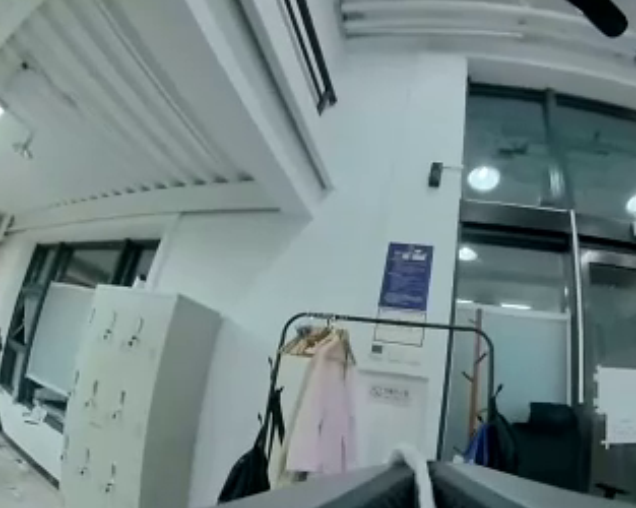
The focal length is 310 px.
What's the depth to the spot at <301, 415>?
around 1.10 m
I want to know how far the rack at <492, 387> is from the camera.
around 1.08 m
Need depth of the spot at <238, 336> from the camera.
around 2.13 m
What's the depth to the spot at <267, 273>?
around 2.27 m
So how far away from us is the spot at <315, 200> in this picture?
around 2.38 m
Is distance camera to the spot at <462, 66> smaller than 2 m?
no
